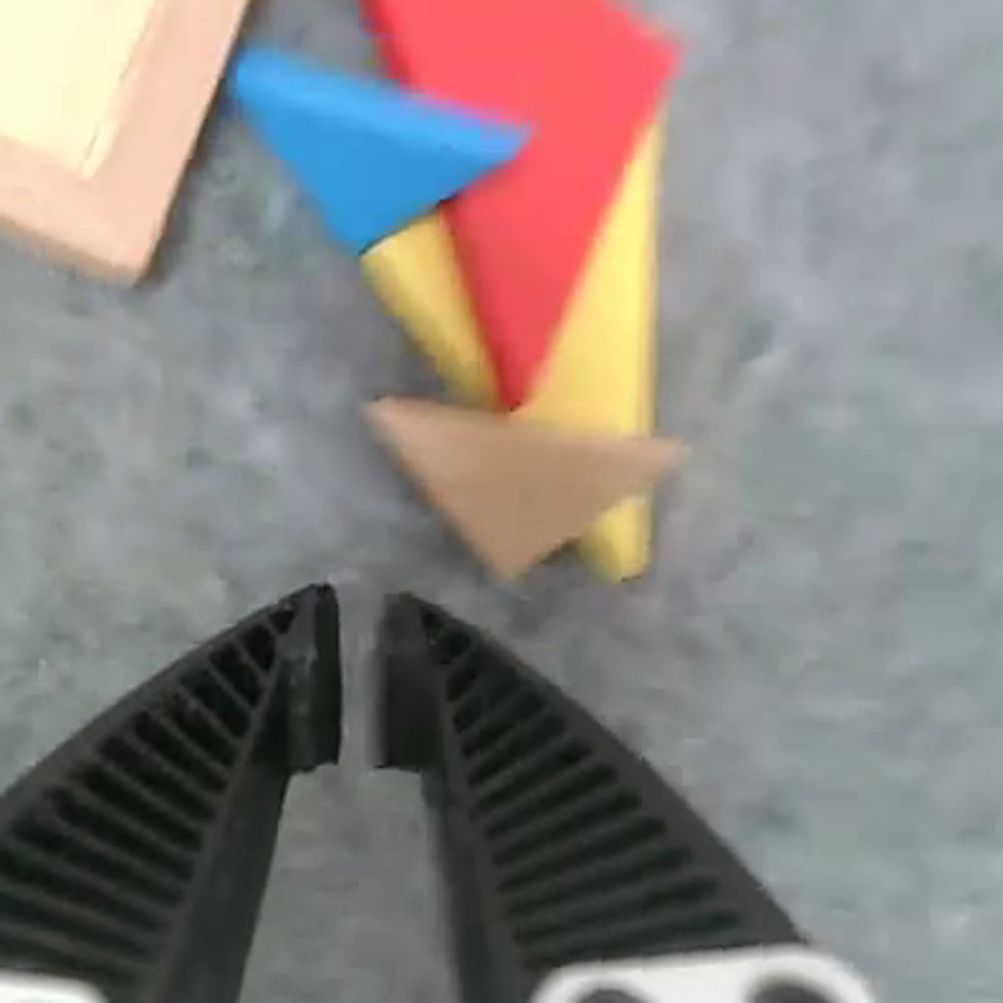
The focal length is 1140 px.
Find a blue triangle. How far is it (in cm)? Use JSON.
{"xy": [349, 145], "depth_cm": 16.5}
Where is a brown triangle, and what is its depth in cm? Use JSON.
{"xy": [511, 481], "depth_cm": 17.6}
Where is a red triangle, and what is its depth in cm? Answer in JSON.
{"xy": [491, 36], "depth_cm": 17.6}
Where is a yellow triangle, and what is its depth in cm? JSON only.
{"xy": [612, 342], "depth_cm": 18.8}
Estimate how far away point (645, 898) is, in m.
0.085
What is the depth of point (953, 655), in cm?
23.4
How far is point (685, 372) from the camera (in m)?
0.207
